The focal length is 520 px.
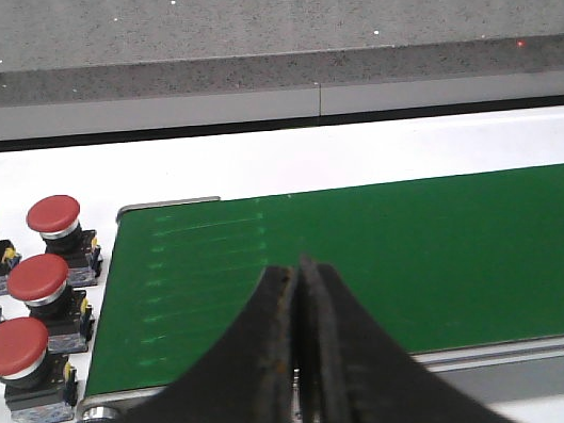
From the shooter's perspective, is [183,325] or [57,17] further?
[57,17]

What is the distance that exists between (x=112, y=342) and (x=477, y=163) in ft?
1.274

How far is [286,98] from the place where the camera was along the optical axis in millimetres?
571

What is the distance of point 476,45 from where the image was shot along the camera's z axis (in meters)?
0.531

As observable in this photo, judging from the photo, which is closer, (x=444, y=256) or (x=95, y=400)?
(x=95, y=400)

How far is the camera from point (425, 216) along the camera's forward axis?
1.265 feet

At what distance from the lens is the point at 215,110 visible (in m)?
0.576

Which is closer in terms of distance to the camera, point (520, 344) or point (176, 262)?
point (520, 344)

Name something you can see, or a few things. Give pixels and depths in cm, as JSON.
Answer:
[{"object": "white tabletop", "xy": [380, 149], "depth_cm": 55.8}]

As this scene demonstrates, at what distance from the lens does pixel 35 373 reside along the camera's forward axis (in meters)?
0.332

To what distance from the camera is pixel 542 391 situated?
0.349 meters

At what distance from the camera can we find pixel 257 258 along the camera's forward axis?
36.7 cm

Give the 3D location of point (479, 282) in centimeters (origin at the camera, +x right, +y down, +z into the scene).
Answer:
(12.8, 4.6, 34.0)

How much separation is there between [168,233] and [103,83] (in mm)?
235

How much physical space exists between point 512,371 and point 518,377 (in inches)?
0.49

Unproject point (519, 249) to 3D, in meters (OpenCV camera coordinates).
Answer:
(0.162, 0.026, 0.358)

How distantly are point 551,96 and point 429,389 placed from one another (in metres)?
0.628

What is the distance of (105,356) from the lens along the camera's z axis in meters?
0.318
